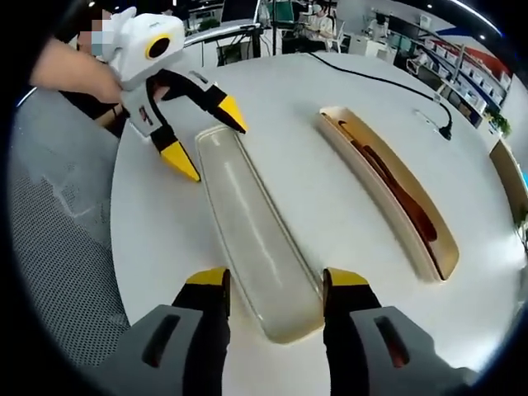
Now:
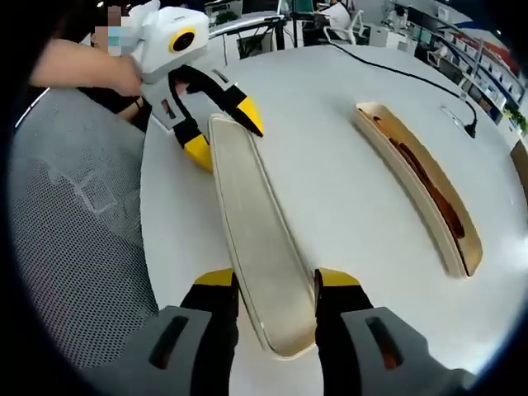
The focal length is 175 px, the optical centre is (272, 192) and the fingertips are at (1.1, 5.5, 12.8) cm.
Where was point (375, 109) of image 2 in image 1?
[340, 113]
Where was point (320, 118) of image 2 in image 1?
[283, 123]
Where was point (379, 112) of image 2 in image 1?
[344, 116]
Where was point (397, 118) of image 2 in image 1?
[362, 121]
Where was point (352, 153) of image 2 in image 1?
[313, 156]
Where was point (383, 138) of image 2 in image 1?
[345, 141]
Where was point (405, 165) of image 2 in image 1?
[368, 167]
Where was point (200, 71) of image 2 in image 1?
[178, 73]
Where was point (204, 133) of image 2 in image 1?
[180, 140]
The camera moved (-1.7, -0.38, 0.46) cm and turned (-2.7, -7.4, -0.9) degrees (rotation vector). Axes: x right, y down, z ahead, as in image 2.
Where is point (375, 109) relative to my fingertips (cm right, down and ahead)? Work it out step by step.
Match in image 1: (340, 113)
Lens distortion: too large to triangulate
Depth ≈ 18.6 cm
Right of the camera ≈ 13.8 cm
Down from the camera ≈ -11.2 cm
From the fingertips = (right, down, depth) − fingertips = (13.8, -11.2, 18.6) − (1.1, 5.5, 12.8) = (12.7, -16.7, 5.8) cm
Is that point where the fingertips would close? no
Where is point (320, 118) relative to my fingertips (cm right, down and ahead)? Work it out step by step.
Match in image 1: (283, 123)
Lens distortion: too large to triangulate
Depth ≈ 20.9 cm
Right of the camera ≈ 6.2 cm
Down from the camera ≈ -9.8 cm
From the fingertips = (right, down, depth) − fingertips = (6.2, -9.8, 20.9) − (1.1, 5.5, 12.8) = (5.1, -15.3, 8.1) cm
Is that point where the fingertips would close? no
